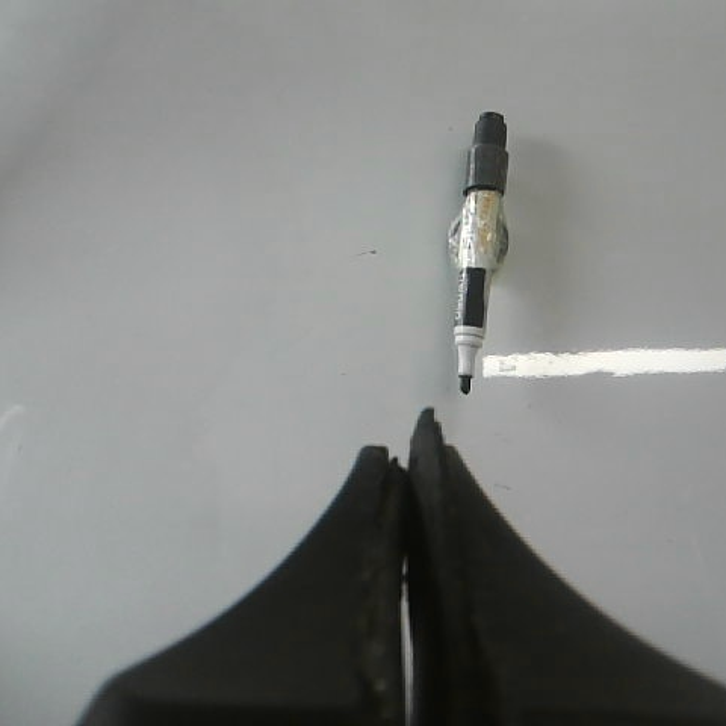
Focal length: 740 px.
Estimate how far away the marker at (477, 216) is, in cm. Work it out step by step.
Actual size: about 11.3 cm
Endpoints: (476, 120), (480, 348)
Apparent size = sqrt((480 - 476)^2 + (348 - 120)^2) = 228 px
Distance = focal length * actual size / apparent size = 740 * 11.3 / 228 = 36.7 cm
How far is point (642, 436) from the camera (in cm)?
35.5
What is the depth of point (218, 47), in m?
0.391
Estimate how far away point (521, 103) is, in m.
0.381
